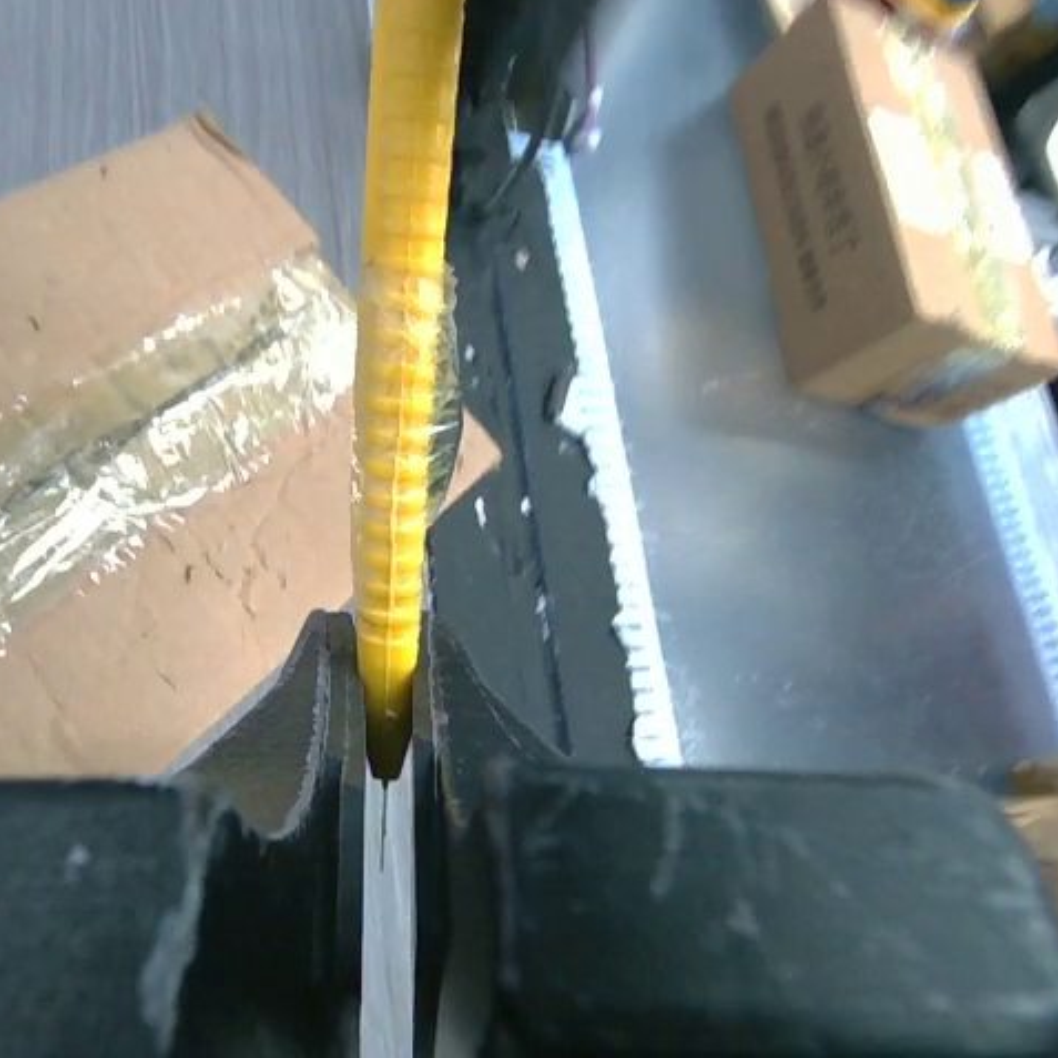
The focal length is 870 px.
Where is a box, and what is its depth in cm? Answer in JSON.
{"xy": [912, 309], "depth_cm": 48.5}
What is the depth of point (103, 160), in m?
0.280
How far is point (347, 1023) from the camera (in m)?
0.079
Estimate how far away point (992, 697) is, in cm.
55.2
